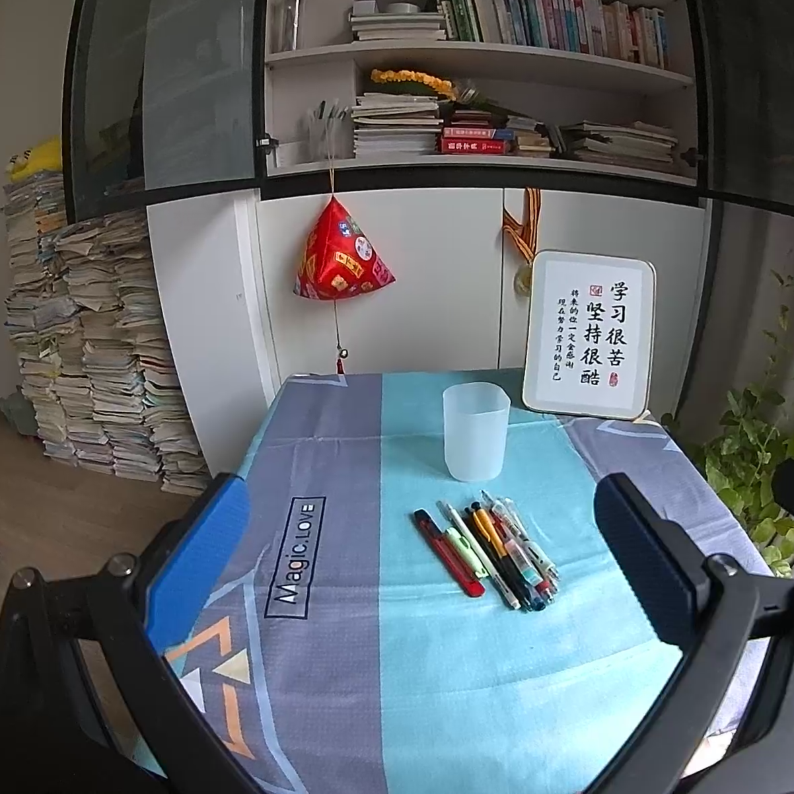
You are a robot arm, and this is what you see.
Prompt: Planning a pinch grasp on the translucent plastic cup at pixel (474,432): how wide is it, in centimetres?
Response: Around 7 centimetres

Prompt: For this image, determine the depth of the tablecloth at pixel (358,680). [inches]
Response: Around 10 inches

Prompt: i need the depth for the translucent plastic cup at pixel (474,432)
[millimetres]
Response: Around 435 millimetres

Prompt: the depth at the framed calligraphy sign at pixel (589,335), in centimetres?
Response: Around 58 centimetres

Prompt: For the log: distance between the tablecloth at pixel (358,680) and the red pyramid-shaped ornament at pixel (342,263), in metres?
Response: Around 0.64 metres

